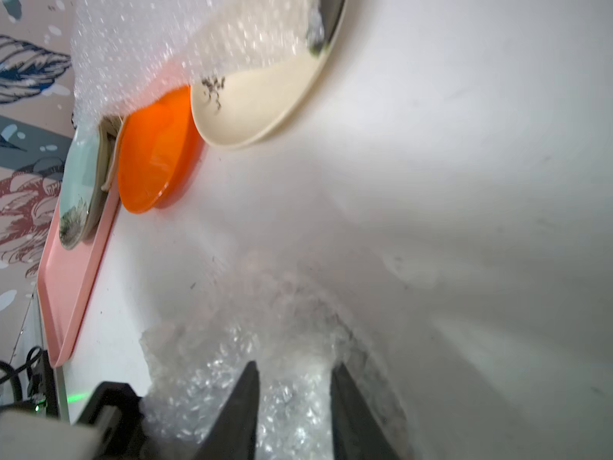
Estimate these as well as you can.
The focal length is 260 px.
Is it a move to the right to line the TCP up with the bubble wrap at (147,46)?

No.

Sideways move to line up with the orange plate at (159,142), please.

Left 149 millimetres.

how far do the fingers have to go forward to get to the orange plate at (159,142)

Roughly 227 millimetres.

